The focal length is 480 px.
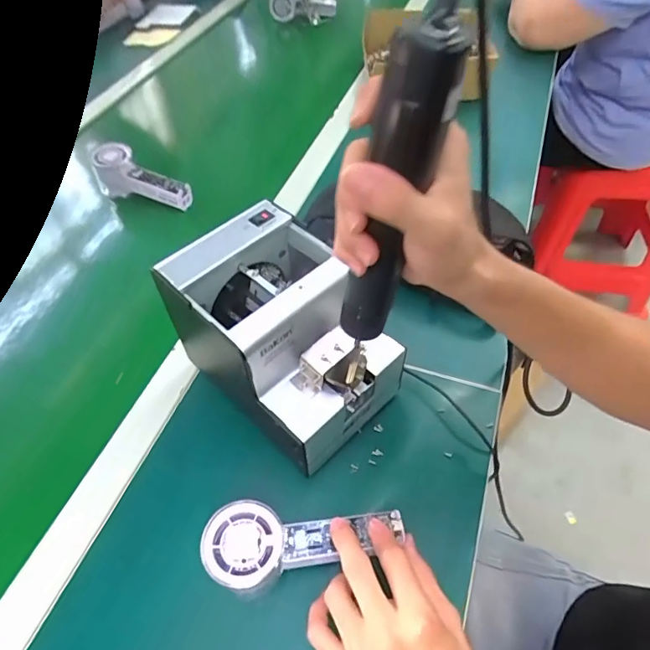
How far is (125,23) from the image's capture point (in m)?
1.192

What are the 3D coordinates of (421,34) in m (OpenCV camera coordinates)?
(0.041, -0.123, 0.202)

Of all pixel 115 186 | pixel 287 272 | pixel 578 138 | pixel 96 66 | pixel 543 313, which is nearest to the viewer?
pixel 543 313

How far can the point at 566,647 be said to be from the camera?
0.463 m

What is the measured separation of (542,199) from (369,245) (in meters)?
1.266

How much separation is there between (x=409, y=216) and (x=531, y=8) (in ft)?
3.629

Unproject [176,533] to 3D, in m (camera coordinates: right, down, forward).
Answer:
(-0.162, 0.227, 0.521)

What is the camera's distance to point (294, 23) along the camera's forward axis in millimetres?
1216

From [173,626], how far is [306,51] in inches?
55.49

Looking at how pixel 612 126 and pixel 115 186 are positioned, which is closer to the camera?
pixel 115 186

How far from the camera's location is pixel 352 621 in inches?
11.90

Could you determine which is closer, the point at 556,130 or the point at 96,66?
the point at 556,130

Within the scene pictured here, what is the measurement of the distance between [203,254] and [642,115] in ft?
3.569

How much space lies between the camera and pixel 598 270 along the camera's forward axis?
1398mm

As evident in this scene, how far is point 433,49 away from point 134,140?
161.2 centimetres

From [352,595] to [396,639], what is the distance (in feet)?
0.134

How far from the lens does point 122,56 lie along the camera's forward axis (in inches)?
49.77

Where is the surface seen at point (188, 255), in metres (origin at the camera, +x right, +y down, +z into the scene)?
(-0.112, -0.057, 0.390)

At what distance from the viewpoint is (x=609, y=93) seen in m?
1.037

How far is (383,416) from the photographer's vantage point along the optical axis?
45.9cm

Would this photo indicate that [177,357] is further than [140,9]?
No

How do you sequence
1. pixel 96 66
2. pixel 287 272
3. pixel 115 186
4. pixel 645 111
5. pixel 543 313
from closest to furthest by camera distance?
pixel 543 313 < pixel 287 272 < pixel 115 186 < pixel 645 111 < pixel 96 66

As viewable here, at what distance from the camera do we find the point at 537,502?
1255 millimetres
